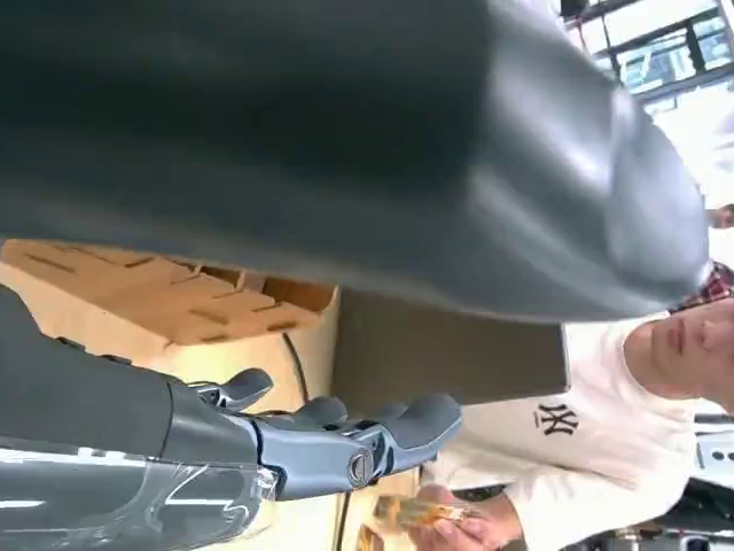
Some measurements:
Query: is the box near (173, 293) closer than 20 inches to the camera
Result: yep
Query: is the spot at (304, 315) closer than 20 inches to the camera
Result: yep
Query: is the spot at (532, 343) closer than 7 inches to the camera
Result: nope
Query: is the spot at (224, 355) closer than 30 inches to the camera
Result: yep
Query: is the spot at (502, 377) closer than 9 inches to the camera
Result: nope
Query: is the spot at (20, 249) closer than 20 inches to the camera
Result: yep
